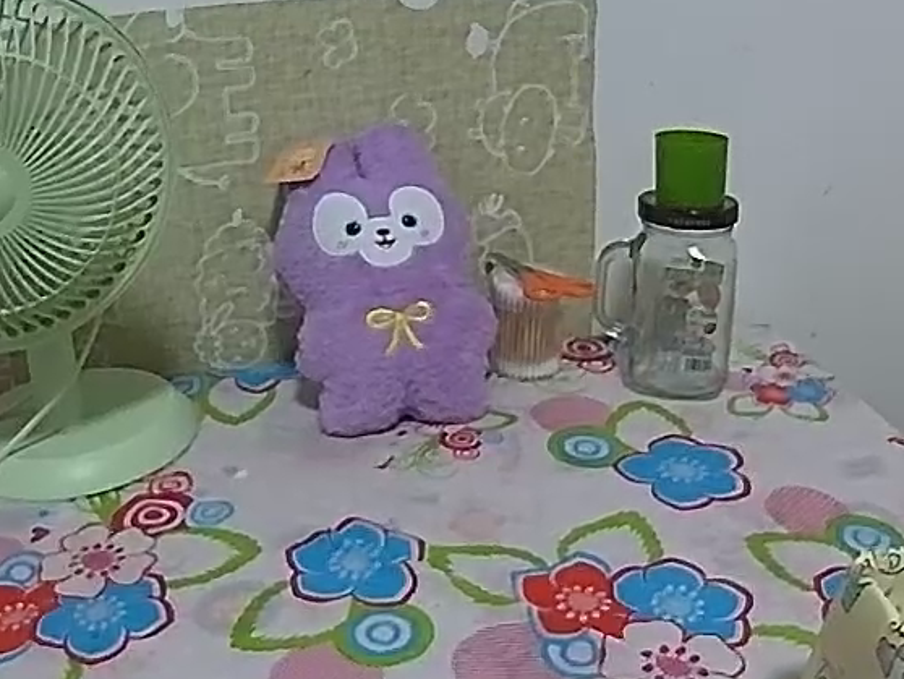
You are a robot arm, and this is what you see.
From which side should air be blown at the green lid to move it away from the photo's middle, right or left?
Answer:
left
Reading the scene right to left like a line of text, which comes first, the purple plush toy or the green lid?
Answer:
the green lid
